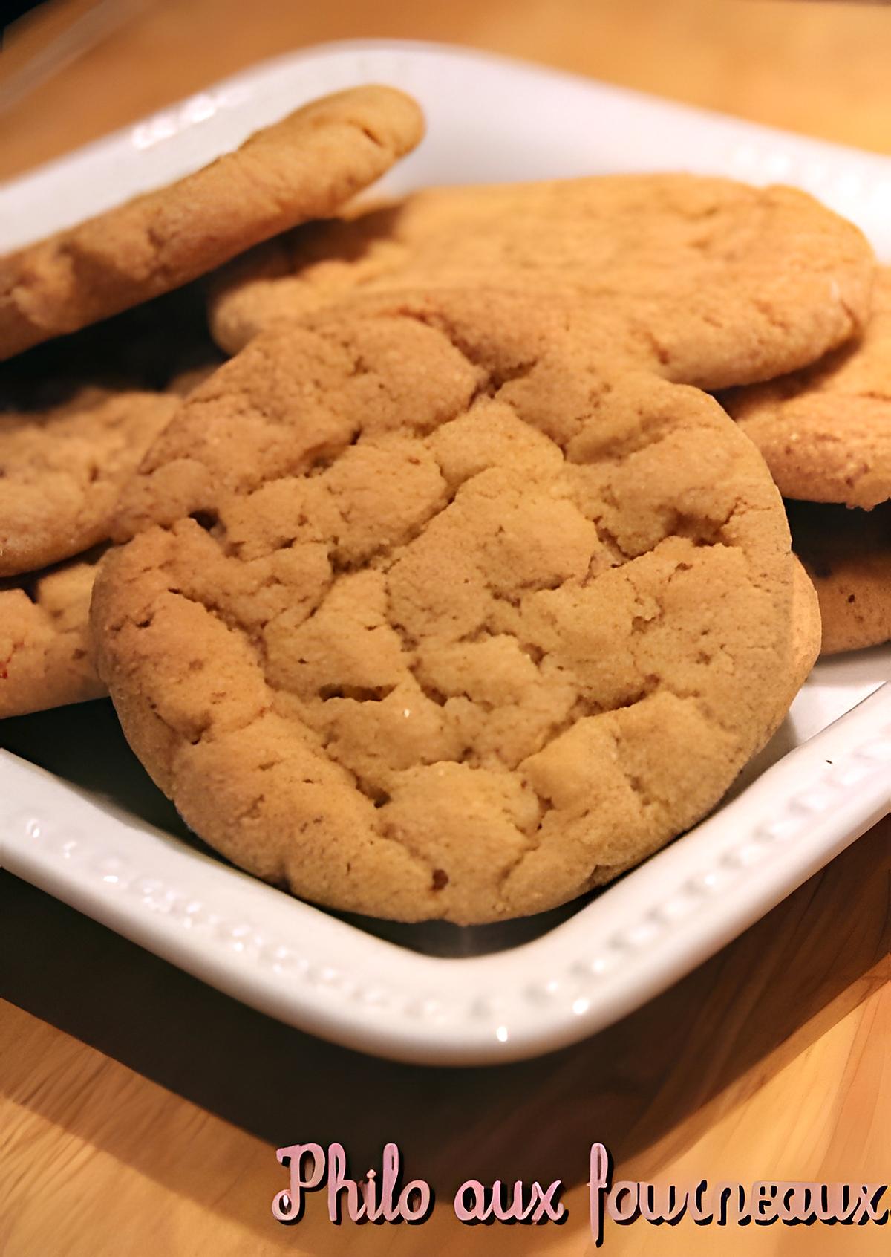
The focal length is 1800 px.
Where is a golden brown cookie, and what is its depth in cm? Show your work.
Pixel: (444, 608)
Edge pixels: (97, 619), (791, 599)
Span in pixels = √((791 − 97)² + (619 − 599)²) = 694 px
Actual span ≈ 7.8 cm
Distance = focal length × actual span / span in pixels = 1800 × 7.8 / 694 = 20.2 cm
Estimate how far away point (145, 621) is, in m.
0.206
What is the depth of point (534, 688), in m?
0.196
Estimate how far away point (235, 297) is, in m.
0.241
